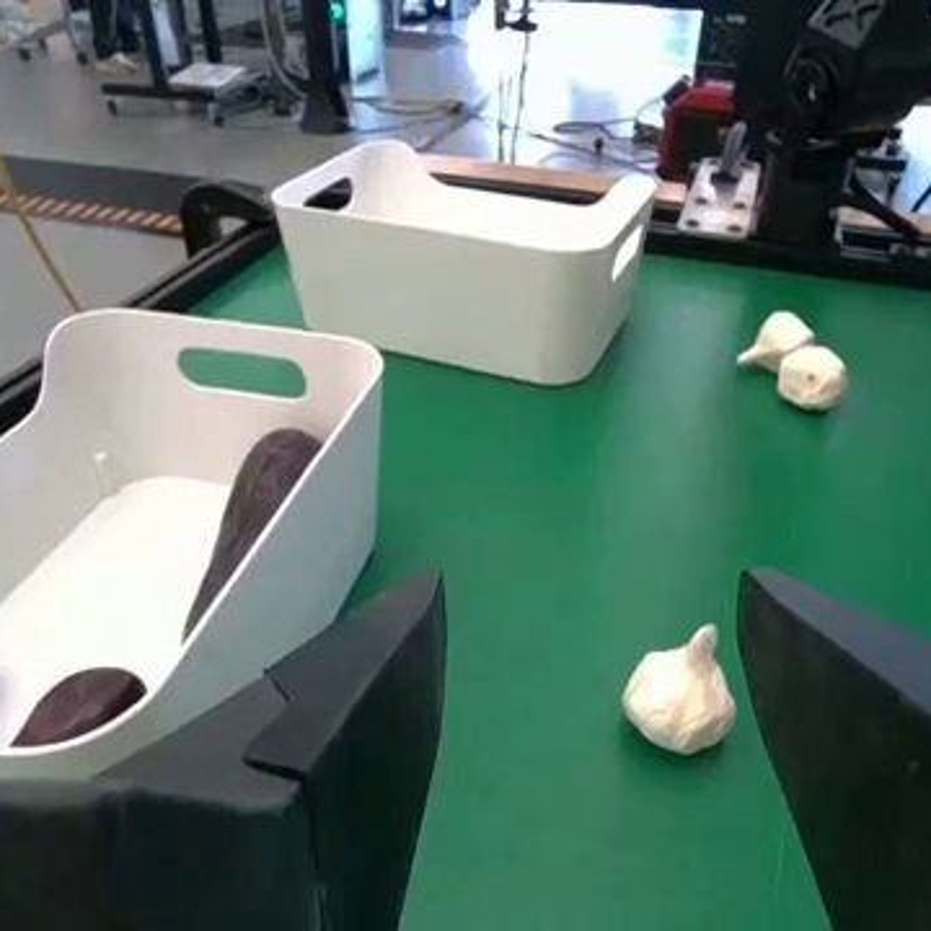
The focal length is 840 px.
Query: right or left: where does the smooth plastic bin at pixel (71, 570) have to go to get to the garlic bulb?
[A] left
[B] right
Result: [B] right
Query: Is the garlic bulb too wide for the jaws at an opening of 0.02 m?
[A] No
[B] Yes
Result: [B] Yes
